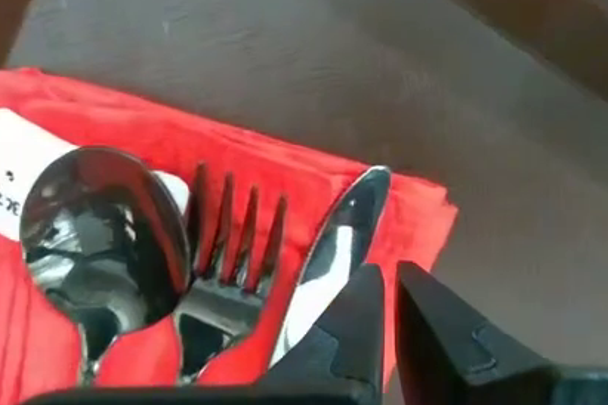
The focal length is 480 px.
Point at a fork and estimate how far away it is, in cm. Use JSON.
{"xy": [216, 315], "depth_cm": 12.9}
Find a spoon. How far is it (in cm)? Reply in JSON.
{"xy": [104, 247], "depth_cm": 12.2}
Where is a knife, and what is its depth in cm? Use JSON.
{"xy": [338, 252], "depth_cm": 12.6}
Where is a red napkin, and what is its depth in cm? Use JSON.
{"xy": [28, 348], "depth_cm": 13.8}
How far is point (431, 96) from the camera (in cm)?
12.4
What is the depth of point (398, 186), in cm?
12.7
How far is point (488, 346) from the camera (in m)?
0.067
